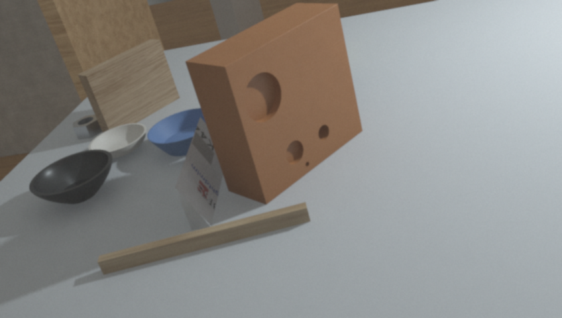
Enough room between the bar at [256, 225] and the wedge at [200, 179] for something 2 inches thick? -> no
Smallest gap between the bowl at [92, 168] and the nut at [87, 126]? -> 5 inches
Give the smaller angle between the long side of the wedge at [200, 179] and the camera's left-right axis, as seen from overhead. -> 88°
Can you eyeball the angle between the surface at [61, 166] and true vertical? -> 31°
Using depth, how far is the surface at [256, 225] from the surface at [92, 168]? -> 11 inches
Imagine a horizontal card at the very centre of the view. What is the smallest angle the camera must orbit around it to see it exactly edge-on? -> 28°
